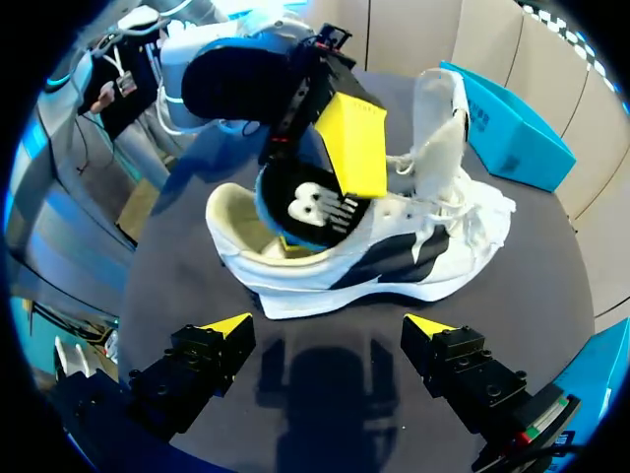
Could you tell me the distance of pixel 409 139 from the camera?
340 mm

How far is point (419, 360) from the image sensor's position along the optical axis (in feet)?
0.271

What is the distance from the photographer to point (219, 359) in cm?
6.3

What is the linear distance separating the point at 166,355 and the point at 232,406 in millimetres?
166

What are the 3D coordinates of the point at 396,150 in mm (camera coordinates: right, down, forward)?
(116, -159, 320)

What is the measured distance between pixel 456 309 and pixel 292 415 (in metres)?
0.206

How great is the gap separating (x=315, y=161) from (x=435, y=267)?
0.767 ft

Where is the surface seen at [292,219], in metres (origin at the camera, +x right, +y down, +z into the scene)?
(-0.023, -0.015, 0.131)

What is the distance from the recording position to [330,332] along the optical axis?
0.189 meters

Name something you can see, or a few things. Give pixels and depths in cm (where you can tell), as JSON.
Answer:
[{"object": "tongue", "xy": [437, 109]}, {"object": "laces", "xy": [452, 204]}, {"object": "insole", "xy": [310, 211], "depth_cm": 13.3}]

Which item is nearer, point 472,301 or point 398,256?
point 398,256

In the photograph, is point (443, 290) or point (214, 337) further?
point (443, 290)

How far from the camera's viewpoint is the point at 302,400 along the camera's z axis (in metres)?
0.156

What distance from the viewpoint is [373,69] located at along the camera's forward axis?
1244 millimetres

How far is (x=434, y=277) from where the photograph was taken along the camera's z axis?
0.168m

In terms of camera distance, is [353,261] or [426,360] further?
[353,261]

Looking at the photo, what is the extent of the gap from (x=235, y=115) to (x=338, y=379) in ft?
0.802

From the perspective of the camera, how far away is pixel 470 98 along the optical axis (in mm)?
300
